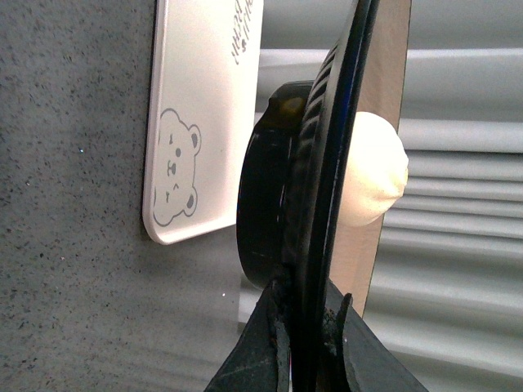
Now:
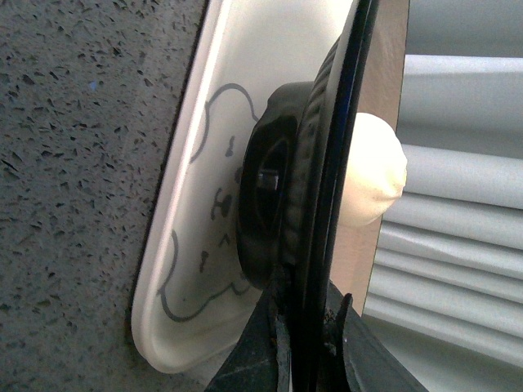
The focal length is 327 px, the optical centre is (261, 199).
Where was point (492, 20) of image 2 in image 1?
[335, 22]
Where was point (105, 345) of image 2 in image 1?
[132, 234]
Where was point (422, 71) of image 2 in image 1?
[293, 62]
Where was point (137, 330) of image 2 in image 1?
[145, 225]
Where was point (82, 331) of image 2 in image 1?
[124, 225]
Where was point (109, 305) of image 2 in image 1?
[131, 216]
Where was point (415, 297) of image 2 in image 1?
hidden
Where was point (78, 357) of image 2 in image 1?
[124, 237]
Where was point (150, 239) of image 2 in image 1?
[144, 186]
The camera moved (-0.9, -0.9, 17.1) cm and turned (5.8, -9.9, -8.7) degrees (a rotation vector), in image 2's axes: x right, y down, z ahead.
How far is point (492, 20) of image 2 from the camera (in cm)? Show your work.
Same point in image 1: (335, 22)
Lens distortion: small
With the camera's turn undone = (335, 22) rotated by (-5.8, 9.9, 8.7) degrees = (417, 71)
Disparity in x = 417 - 492 = -75 px
Pixels from centre = 417 - 261 = 156 px
Depth = (focal length * move right - pixels from centre * move ahead) / disparity = (327 * (-0.9) - 156 * 17.1) / (-75) = (-294.3 - 2667.6) / (-75) = -2961.9 / (-75) = 39.5 cm
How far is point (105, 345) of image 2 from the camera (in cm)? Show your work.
Same point in image 1: (132, 234)
Lens distortion: small
With the camera's turn undone = (132, 234) rotated by (-5.8, 9.9, 8.7) degrees = (186, 250)
Disparity in y = 250 - 345 = -95 px
Pixels from centre = 250 - 199 = 51 px
Depth = (focal length * move down - pixels from centre * move ahead) / disparity = (327 * (-0.9) - 51 * 17.1) / (-95) = (-294.3 - 872.1) / (-95) = -1166.4 / (-95) = 12.3 cm
